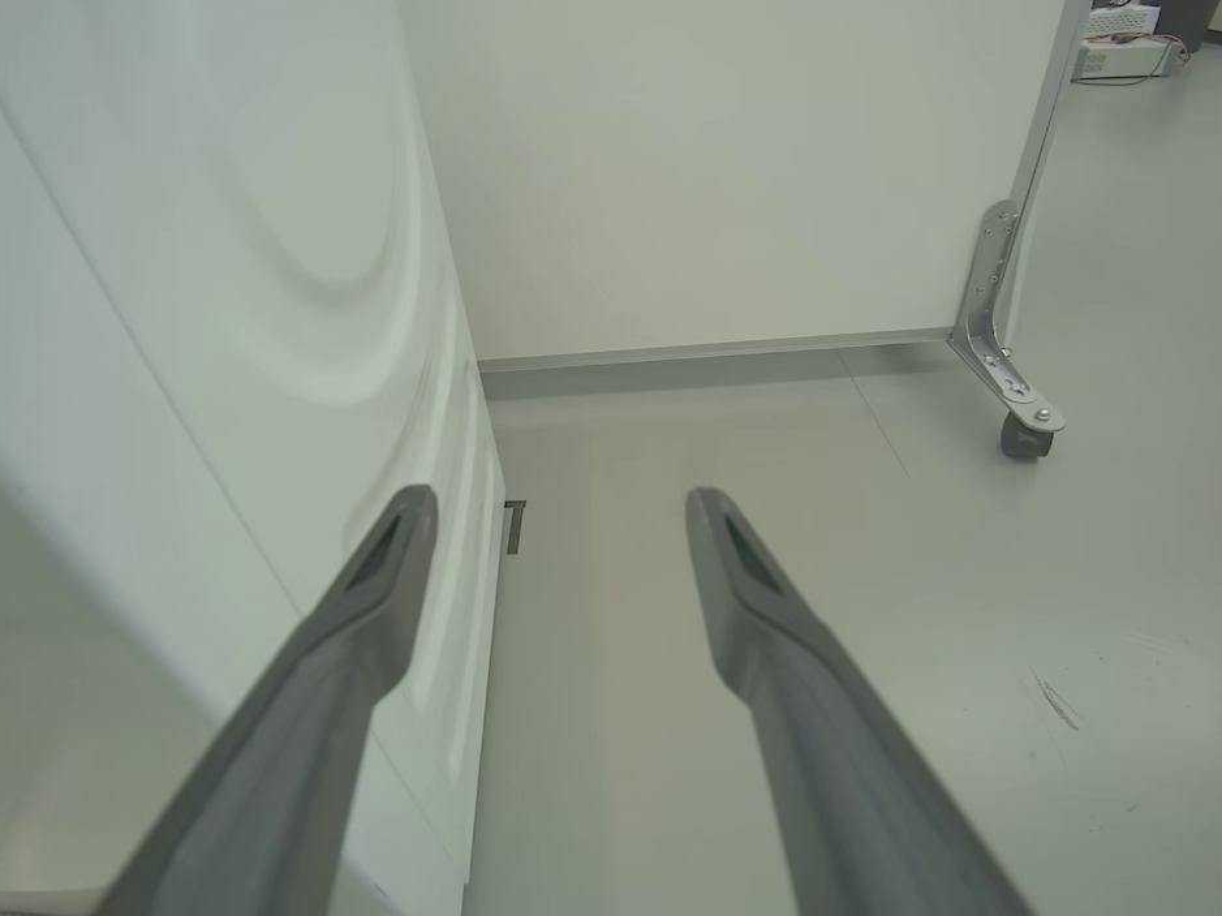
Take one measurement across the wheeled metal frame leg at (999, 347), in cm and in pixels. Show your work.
True size ~ 26.1 cm
Opposite edges: (977, 241), (1023, 457)
Apparent size = sqrt((1023 - 977)**2 + (457 - 241)**2) = 221 px
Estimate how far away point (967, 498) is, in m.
0.67
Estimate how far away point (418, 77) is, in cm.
62.8
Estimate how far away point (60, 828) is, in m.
0.26
